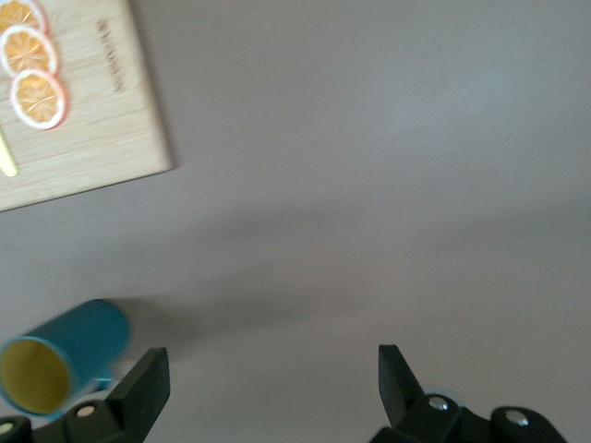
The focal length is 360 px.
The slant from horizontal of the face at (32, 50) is 8°.
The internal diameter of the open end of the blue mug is 0.08 m.
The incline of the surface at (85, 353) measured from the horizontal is 84°.
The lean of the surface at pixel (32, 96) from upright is 84°.
